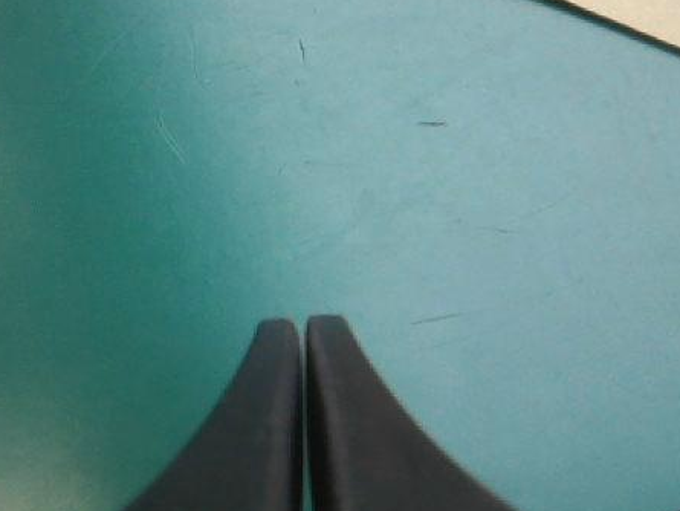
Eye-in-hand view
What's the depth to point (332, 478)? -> Approximately 7.8 cm
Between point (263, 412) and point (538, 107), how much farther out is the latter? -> Approximately 14.4 cm
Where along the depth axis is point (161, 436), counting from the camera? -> Approximately 20.8 cm
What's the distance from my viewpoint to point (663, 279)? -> Approximately 22.2 cm
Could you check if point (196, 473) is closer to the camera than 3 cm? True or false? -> False
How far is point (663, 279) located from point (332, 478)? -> Approximately 17.1 cm
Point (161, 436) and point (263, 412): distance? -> Approximately 12.8 cm
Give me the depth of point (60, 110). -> Approximately 22.9 cm
